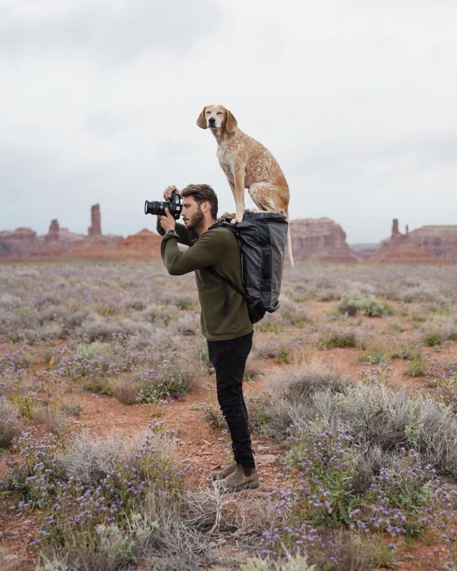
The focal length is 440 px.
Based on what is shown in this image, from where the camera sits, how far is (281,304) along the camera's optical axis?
12984 mm

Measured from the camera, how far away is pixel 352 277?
93.1 ft

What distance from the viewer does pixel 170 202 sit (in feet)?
10.7

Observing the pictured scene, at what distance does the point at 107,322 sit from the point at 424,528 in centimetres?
863

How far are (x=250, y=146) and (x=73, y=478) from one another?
274 cm

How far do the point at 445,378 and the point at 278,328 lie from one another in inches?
175

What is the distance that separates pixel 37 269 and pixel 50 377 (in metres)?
31.8

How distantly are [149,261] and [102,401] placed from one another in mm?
74280

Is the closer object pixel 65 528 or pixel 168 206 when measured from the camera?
pixel 65 528

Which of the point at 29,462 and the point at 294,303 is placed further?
the point at 294,303

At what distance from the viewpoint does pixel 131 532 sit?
2.63 m

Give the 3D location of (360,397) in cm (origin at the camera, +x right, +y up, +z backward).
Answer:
(121, -103, -405)

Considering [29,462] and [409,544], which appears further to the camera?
[29,462]

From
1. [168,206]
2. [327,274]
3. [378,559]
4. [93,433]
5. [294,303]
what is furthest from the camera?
[327,274]

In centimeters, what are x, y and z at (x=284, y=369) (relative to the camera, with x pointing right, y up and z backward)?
(88, -132, -695)

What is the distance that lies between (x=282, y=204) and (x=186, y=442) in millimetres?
2603

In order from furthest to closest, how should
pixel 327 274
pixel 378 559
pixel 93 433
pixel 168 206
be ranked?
pixel 327 274 → pixel 93 433 → pixel 168 206 → pixel 378 559

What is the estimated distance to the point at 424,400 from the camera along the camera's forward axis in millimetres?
4566

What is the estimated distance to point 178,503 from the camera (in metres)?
2.98

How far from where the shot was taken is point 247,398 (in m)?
5.27

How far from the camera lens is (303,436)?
3.58 meters

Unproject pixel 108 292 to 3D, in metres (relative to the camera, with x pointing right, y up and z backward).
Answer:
(-4.42, -0.24, -16.28)

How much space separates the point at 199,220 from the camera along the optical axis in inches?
131
